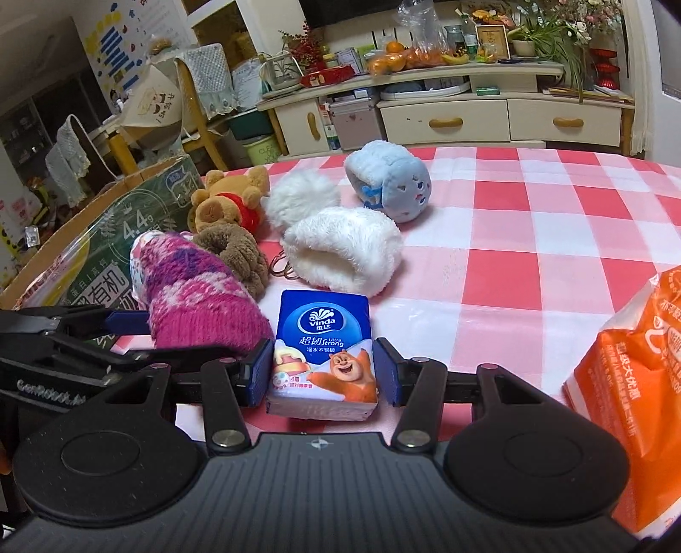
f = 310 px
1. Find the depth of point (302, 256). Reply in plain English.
The depth of point (302, 256) is 21.9 cm.
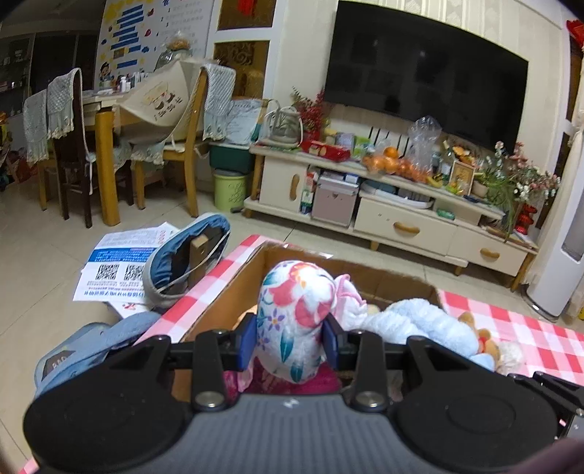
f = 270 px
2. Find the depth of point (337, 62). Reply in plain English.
The depth of point (337, 62) is 118.5 cm.
